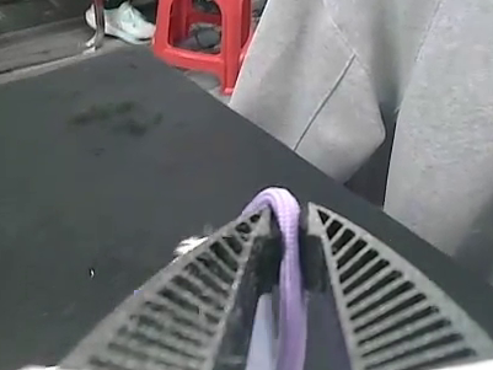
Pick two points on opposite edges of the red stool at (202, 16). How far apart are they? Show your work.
Actual span ≈ 31.1 cm
Edges: (158, 11), (249, 23)
Apparent span = sqrt((249 - 158)^2 + (23 - 11)^2) = 92 px
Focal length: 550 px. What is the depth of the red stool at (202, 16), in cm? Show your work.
Depth = focal length * actual span / apparent span = 550 * 31.1 / 92 = 185.9 cm
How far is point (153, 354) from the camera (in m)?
0.088
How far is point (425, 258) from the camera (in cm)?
55.3
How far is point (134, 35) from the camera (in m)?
2.139
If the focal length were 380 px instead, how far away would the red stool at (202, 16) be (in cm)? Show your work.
Depth = focal length * actual span / apparent span = 380 * 31.1 / 92 = 128.5 cm
